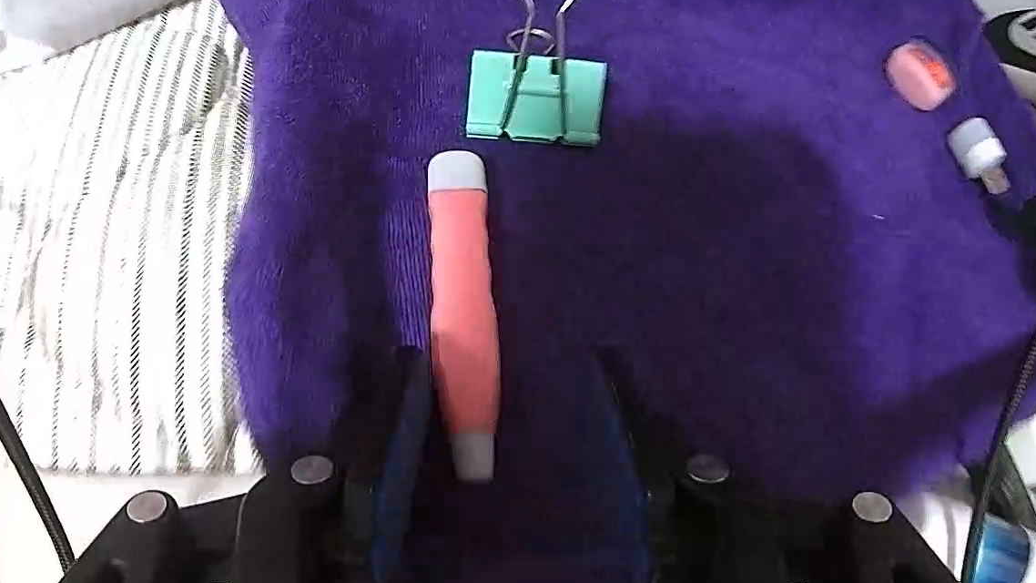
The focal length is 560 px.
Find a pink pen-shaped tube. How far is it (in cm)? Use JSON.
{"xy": [463, 313], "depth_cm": 13.5}
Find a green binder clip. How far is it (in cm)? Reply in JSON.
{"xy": [524, 96], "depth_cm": 16.9}
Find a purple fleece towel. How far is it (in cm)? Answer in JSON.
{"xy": [802, 281], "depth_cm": 16.2}
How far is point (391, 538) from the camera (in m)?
0.074
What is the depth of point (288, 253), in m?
0.119
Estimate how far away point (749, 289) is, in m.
0.159
